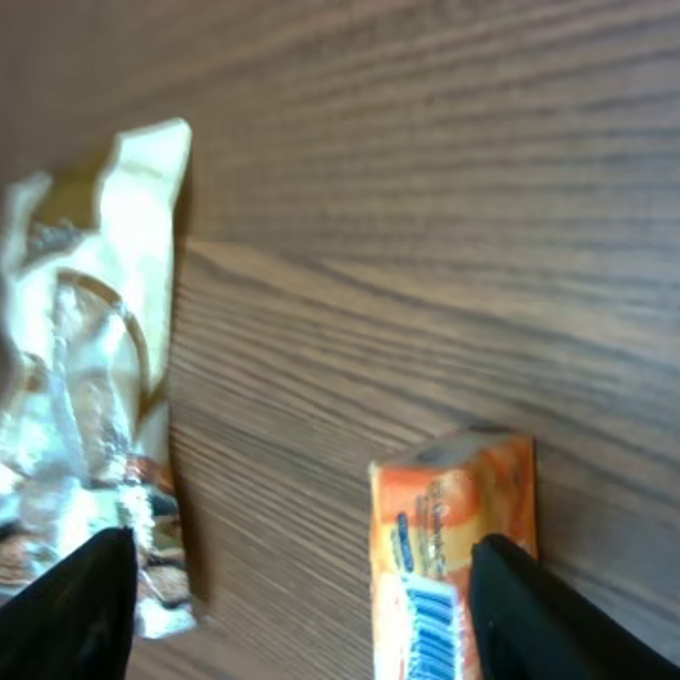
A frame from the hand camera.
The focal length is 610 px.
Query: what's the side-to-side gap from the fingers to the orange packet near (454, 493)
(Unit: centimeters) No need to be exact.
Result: 3 cm to the right
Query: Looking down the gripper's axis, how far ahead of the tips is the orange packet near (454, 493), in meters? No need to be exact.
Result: 0.04 m
